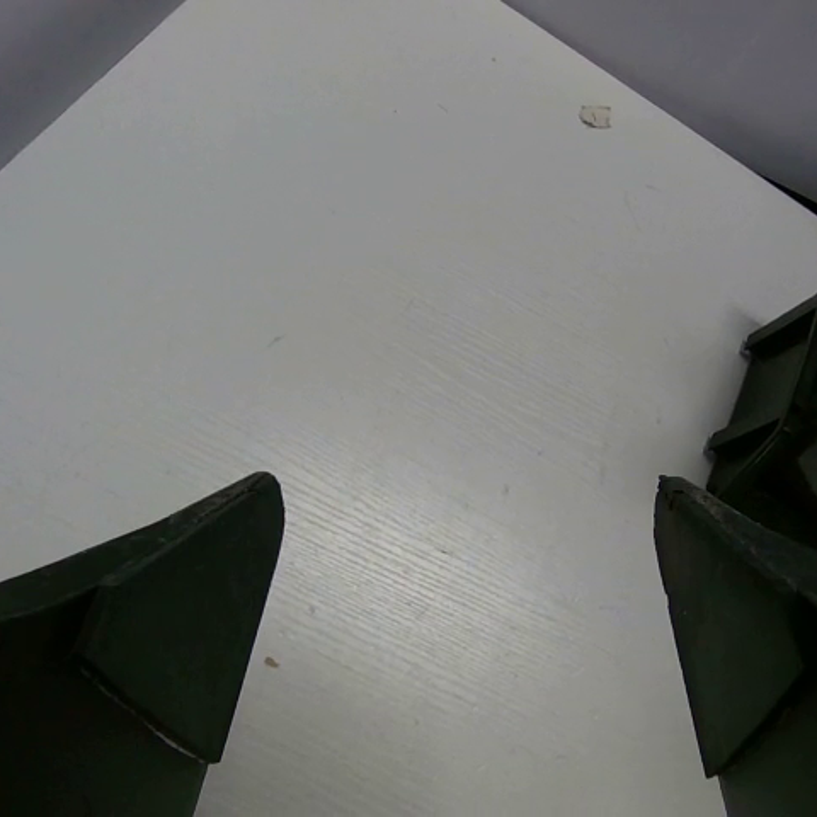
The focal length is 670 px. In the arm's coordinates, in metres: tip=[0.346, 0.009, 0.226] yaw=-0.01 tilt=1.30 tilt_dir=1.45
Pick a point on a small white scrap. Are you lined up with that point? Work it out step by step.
Small white scrap: at (594, 114)
Going straight down, the gripper lands at: (324, 601)
Gap right in the image ≈ 0.167 m
Gap up in the image ≈ 0.369 m
Image right, in the arm's axes = (cos(yaw), sin(yaw)) = (cos(-0.01), sin(-0.01)) = (1.000, -0.010)
Image up, in the arm's axes = (-sin(yaw), cos(yaw)) = (0.010, 1.000)
Move = gap right × image right + gap up × image up = 0.167 × (1.000, -0.010) + 0.369 × (0.010, 1.000) = (0.171, 0.367) m
Target = tip + move = (0.346, 0.009) + (0.171, 0.367) = (0.517, 0.376) m
Length of the move = √(0.171² + 0.367²) = 0.405 m
Lined up (within 0.02 m)? 0.405 ≥ 0.02, so no
